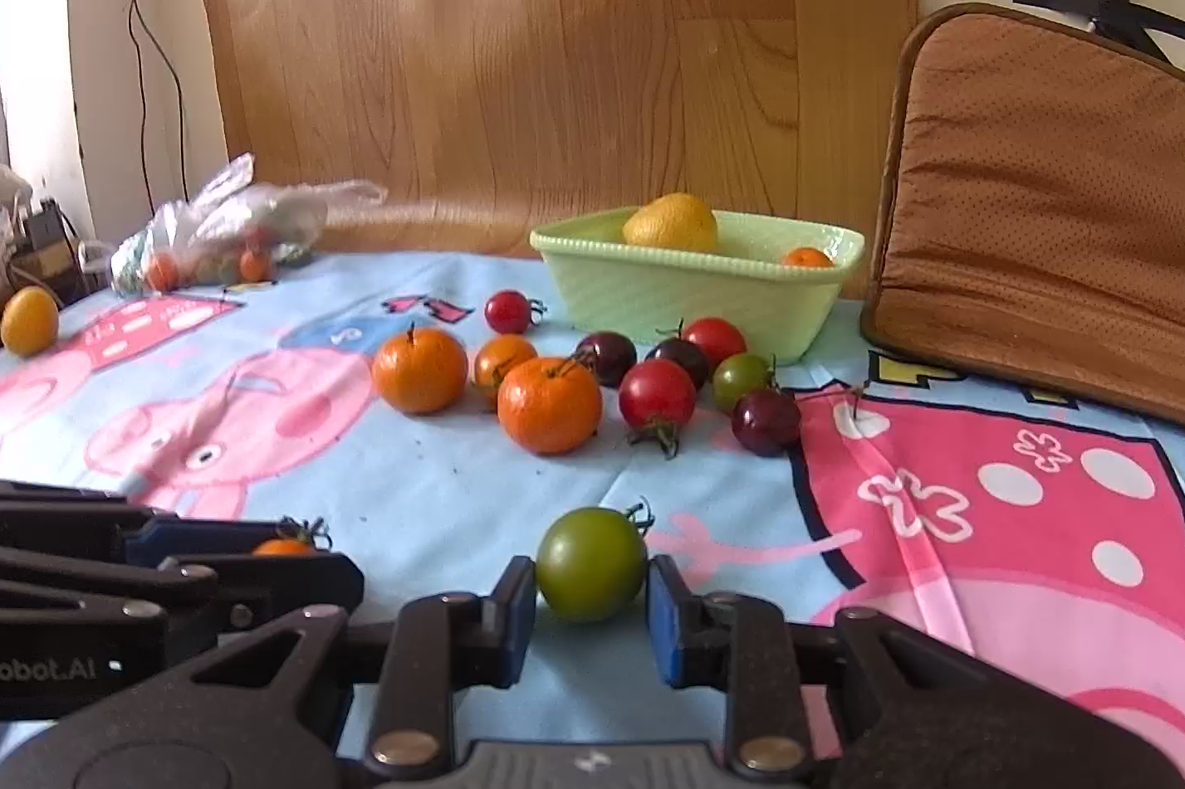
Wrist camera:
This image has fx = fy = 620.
Q1. Which of the yellow citrus fruit at pixel [678, 219] and the plastic bag at pixel [240, 226] is at the front, depth-wise? Use a full sentence.
A1. When the yellow citrus fruit at pixel [678, 219] and the plastic bag at pixel [240, 226] are compared by distance to the camera, the closer is the yellow citrus fruit.

Q2. how wide the orange tomato at pixel [550, 399] is? Use a full sentence.
A2. The breadth of the orange tomato at pixel [550, 399] is about 3.9 centimeters.

Q3. Not the pixel distance, the real one: how far is the pale green ribbed plastic basket at pixel [619, 287] from the yellow citrus fruit at pixel [678, 219]? Use a full sentence.
A3. The estimated distance from the yellow citrus fruit at pixel [678, 219] to the pale green ribbed plastic basket at pixel [619, 287] is 9.8 centimeters.

Q4. please estimate depth for the orange tomato at pixel [550, 399]
Use a full sentence.
A4. The estimated depth of the orange tomato at pixel [550, 399] from the camera is 22.2 centimeters.

